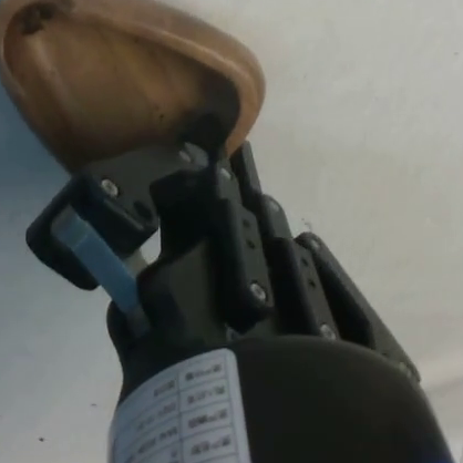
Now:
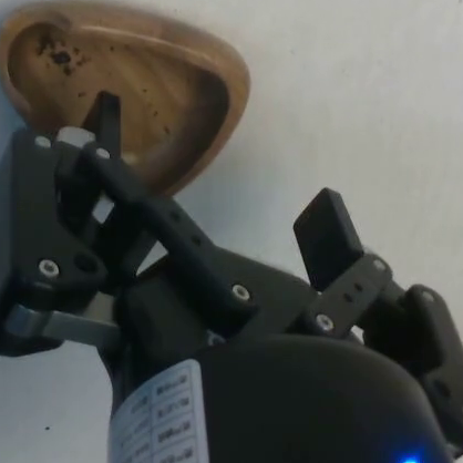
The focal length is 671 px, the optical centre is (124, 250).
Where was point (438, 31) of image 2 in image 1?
[436, 73]
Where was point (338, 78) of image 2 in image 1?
[341, 103]
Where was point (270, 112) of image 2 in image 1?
[274, 126]
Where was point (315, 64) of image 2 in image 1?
[325, 87]
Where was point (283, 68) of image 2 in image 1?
[296, 85]
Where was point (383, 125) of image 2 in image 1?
[368, 153]
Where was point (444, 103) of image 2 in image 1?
[424, 140]
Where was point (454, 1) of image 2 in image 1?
[456, 48]
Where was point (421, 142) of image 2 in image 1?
[395, 173]
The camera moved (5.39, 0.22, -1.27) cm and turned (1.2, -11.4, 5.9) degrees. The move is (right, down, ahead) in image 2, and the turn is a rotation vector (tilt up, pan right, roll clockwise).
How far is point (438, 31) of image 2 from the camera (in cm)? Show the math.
Same point in image 1: (436, 73)
Lens distortion: small
Without the rotation = (436, 73) rotated by (-1.2, 11.4, -5.9) degrees = (592, 25)
Disparity in x = 592 - 438 = 154 px
Pixels from centre = 592 - 124 = 468 px
Depth = (focal length * move right - pixels from centre * move ahead) / disparity = (671 * 5.39 - 468 * (-1.27)) / 154 = (3616.69 - (-594.36)) / 154 = 4211.05 / 154 = 27.3 cm
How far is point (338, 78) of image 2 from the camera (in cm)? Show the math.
Same point in image 1: (341, 103)
Lens distortion: small
Without the rotation = (341, 103) rotated by (-1.2, 11.4, -5.9) degrees = (481, 75)
Disparity in x = 481 - 338 = 143 px
Pixels from centre = 481 - 124 = 357 px
Depth = (focal length * move right - pixels from centre * move ahead) / disparity = (671 * 5.39 - 357 * (-1.27)) / 143 = (3616.69 - (-453.39)) / 143 = 4070.08 / 143 = 28.5 cm
